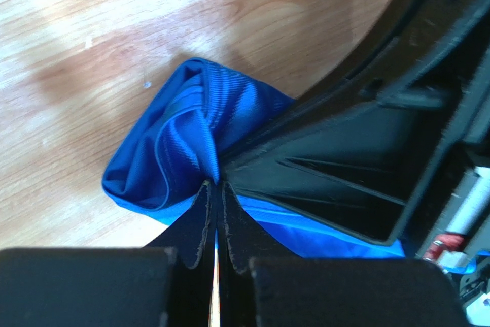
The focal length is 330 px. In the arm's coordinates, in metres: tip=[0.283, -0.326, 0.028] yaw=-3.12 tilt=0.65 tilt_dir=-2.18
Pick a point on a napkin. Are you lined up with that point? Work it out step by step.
Napkin: pixel (172, 144)
Spot straight below the gripper: (202, 172)
Error right in the picture ≈ -0.021 m
Error up in the picture ≈ 0.025 m
Picture right, in the arm's axes = (cos(yaw), sin(yaw)) = (cos(-3.12), sin(-3.12)) = (-1.000, -0.022)
Picture up, in the arm's axes = (-sin(yaw), cos(yaw)) = (0.022, -1.000)
Move = error right × picture right + error up × picture up = -0.021 × (-1.000, -0.022) + 0.025 × (0.022, -1.000) = (0.022, -0.025) m
Target = tip + move = (0.283, -0.326) + (0.022, -0.025) = (0.305, -0.351) m
Length of the move = √(0.022² + (-0.025)²) = 0.033 m
Lined up (within 0.02 m)? 0.033 ≥ 0.02, so no
